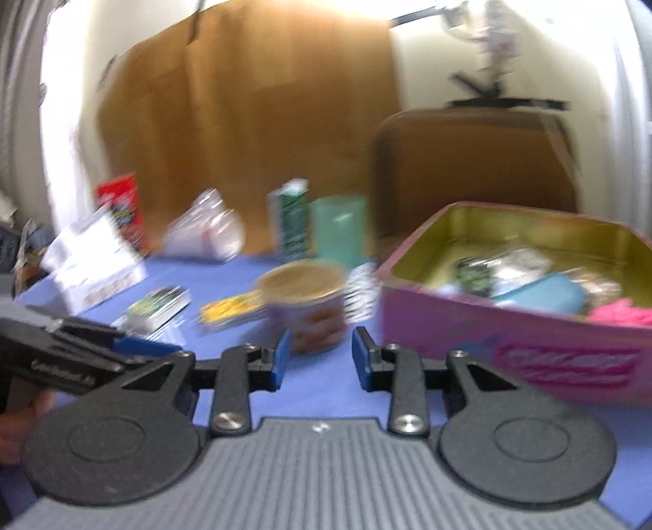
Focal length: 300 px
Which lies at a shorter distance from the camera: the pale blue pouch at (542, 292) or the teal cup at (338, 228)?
the pale blue pouch
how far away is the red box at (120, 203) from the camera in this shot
20.8 in
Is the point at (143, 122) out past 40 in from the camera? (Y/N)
N
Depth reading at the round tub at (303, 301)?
9.0 in
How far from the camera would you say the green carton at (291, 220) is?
18.2 in
